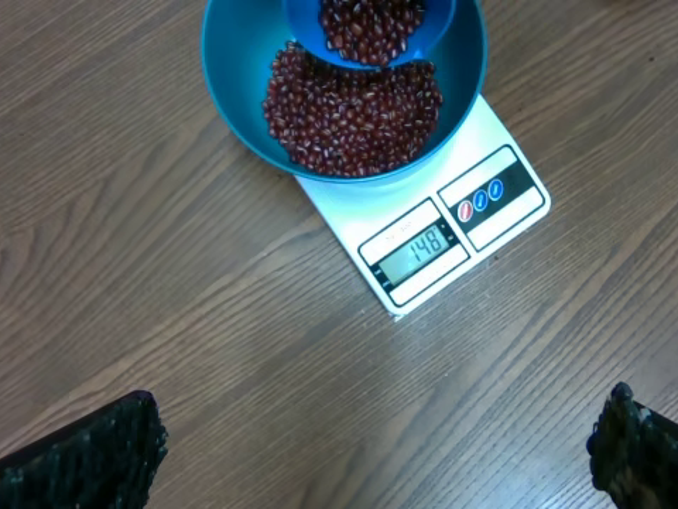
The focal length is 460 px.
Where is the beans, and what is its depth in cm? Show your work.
Position in the image: (351, 113)
Edges: (263, 103), (435, 127)
Span in the image = sqrt((435 - 263)**2 + (127 - 103)**2) = 174 px
Physical span ~ 12.1 cm
Depth = focal length * physical span / span in the image = 460 * 12.1 / 174 = 32.0 cm
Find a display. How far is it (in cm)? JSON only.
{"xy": [415, 249], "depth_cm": 34.6}
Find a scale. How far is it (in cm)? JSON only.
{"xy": [512, 163], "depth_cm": 35.2}
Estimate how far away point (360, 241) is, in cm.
34.1
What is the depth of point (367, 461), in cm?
34.7
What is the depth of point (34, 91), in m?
0.364
